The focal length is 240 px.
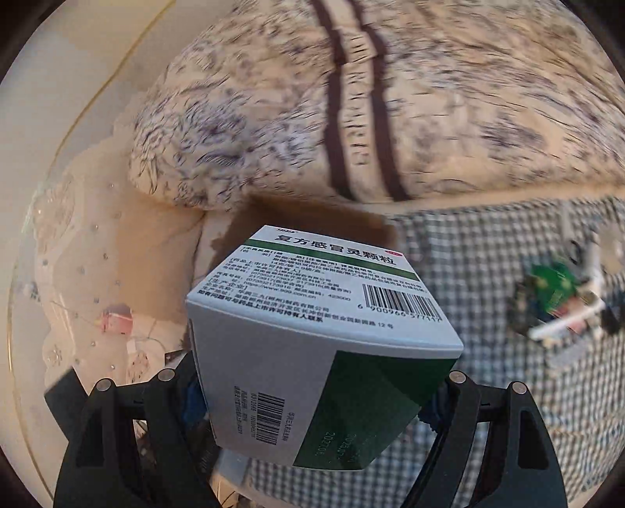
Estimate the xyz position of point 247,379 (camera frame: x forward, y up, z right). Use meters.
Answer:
(0.064, -0.035, -0.021)

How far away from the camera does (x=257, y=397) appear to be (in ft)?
0.22

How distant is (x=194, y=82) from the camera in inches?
15.06

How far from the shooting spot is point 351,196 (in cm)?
37.7

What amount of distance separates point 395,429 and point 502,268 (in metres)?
0.30

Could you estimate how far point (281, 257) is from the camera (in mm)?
99

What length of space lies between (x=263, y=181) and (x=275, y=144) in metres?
0.07

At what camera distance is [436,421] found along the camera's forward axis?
64mm

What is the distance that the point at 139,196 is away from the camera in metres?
0.51

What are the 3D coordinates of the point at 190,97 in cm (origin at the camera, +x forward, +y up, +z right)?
(39.4, 36.9, -28.3)

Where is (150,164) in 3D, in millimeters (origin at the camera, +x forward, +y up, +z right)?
(445, 234, -397)

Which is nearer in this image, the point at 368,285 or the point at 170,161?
the point at 368,285

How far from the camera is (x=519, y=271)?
0.24m

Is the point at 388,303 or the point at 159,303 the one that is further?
the point at 159,303

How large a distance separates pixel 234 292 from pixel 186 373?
0.04 meters

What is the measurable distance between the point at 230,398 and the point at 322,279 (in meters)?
0.05

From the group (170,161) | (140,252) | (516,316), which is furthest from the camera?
(140,252)

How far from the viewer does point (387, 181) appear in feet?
1.11

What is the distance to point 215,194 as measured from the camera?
1.625ft

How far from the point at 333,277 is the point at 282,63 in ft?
1.66

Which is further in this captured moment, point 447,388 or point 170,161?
point 170,161

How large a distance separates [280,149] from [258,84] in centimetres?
19.2

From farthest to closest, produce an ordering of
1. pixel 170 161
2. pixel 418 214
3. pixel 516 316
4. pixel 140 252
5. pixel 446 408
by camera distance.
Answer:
pixel 140 252 → pixel 170 161 → pixel 418 214 → pixel 516 316 → pixel 446 408
